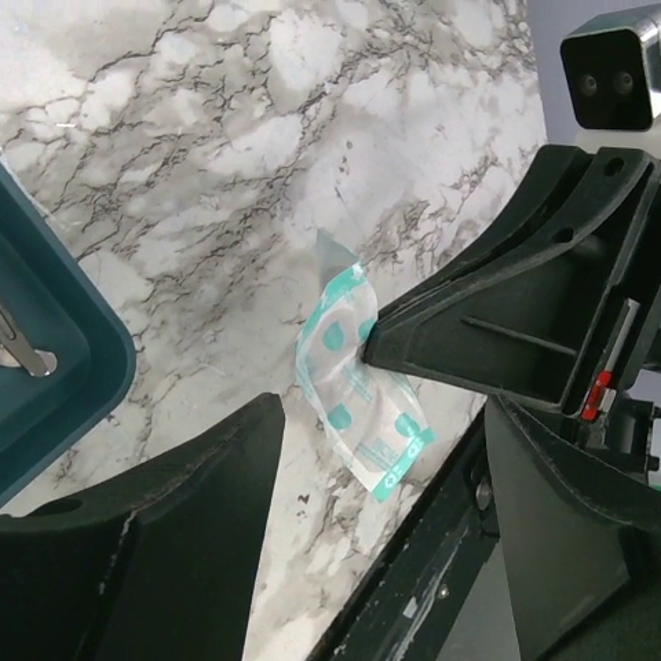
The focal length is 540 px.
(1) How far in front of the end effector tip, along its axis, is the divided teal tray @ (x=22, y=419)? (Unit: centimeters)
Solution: Along the gripper's pointing direction, the divided teal tray lies ahead of the fingertips by 2.7 centimeters.
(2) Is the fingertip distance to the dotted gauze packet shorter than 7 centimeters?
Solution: Yes.
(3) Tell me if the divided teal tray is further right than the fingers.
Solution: No.
